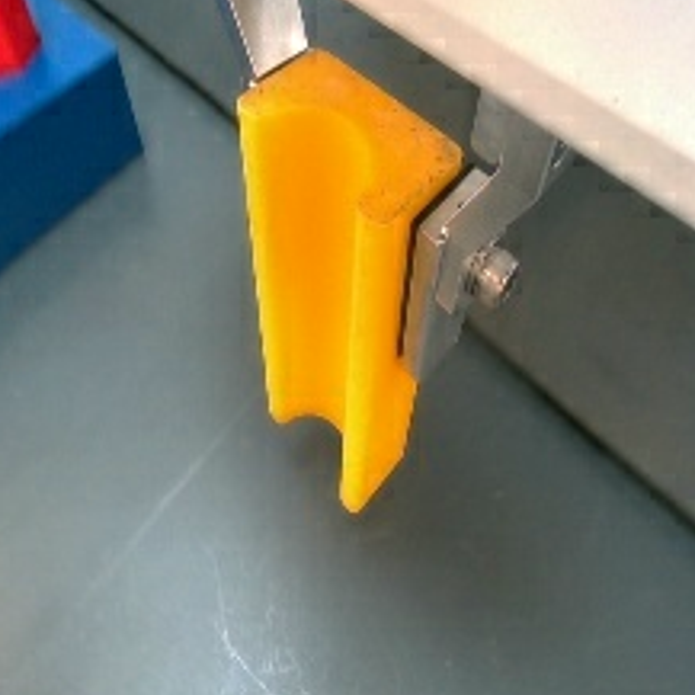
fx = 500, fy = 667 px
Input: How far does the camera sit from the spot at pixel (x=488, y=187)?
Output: 10.6 cm
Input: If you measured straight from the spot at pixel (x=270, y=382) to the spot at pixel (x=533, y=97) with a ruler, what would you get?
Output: 12.3 cm
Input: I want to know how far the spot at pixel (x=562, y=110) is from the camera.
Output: 7.0 cm
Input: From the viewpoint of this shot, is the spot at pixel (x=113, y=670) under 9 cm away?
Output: no
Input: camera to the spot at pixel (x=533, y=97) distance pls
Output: 7.2 cm
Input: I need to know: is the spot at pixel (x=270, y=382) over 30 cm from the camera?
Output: no
